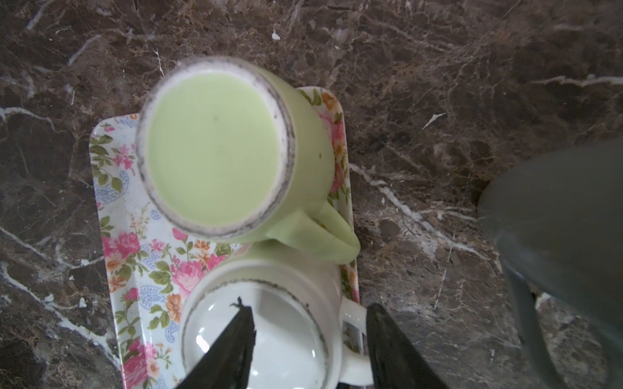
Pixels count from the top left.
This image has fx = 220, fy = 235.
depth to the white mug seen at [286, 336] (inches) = 3.8
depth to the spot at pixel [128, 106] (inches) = 7.7
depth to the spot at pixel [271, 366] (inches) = 3.9
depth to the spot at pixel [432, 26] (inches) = 6.2
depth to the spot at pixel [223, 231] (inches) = 2.9
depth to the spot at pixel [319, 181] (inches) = 3.7
